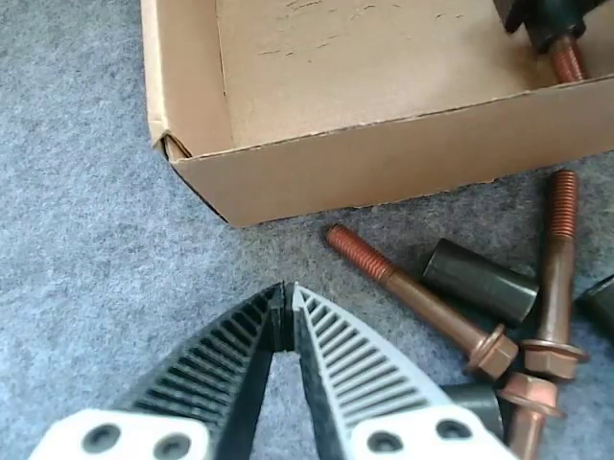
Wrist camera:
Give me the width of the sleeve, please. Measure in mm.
15 millimetres
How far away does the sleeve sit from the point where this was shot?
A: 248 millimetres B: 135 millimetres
B
